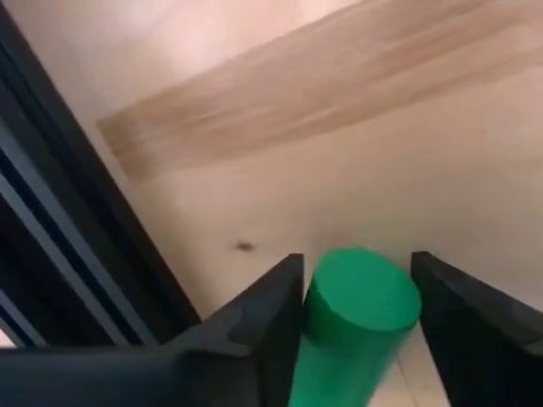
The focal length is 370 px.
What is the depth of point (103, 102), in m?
0.100
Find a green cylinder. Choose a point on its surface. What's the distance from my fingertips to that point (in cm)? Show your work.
Where the fingertips would meet: at (356, 271), depth ≈ 11.0 cm
Green cylinder: at (363, 299), depth ≈ 8.7 cm
Ahead = object depth − fingertip depth = 8.7 − 11.0 = -2.3 cm
Right of the fingertips ≈ 0.0 cm
Down from the fingertips ≈ 0.3 cm
Total distance = √(ahead² + right² + down²) = √((-2.3)² + 0.0² + 0.3²) = 2.3 cm
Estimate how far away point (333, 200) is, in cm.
9.2
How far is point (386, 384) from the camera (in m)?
0.117
